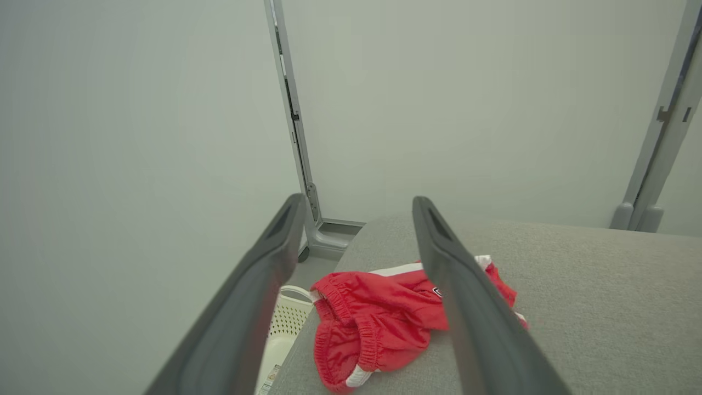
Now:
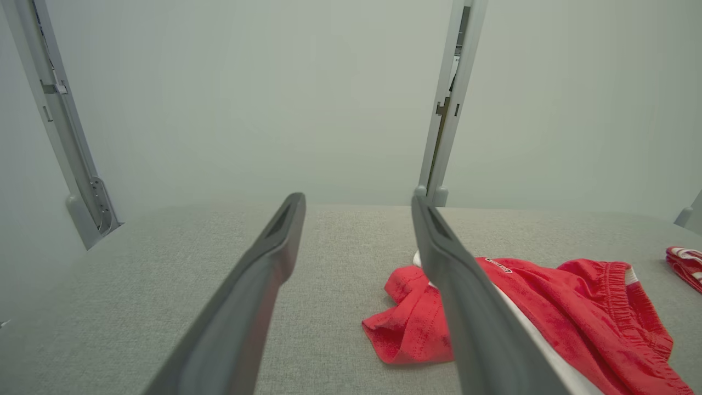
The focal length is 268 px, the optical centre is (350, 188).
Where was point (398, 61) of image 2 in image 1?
[612, 65]
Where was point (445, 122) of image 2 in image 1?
[667, 129]
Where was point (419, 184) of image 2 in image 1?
[624, 201]
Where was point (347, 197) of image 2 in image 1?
[530, 210]
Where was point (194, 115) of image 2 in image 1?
[389, 133]
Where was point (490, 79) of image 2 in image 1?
out of view
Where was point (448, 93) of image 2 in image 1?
[675, 96]
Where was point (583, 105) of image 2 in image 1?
out of view
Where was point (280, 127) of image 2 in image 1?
[467, 140]
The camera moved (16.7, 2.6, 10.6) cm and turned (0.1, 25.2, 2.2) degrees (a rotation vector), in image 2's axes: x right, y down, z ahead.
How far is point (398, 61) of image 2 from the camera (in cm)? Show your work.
Match in image 1: (612, 65)
Lens distortion: too large to triangulate
Depth by eye ≈ 69.6 cm
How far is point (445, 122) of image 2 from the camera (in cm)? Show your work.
Match in image 1: (667, 129)
Lens distortion: too large to triangulate
Depth by eye ≈ 78.4 cm
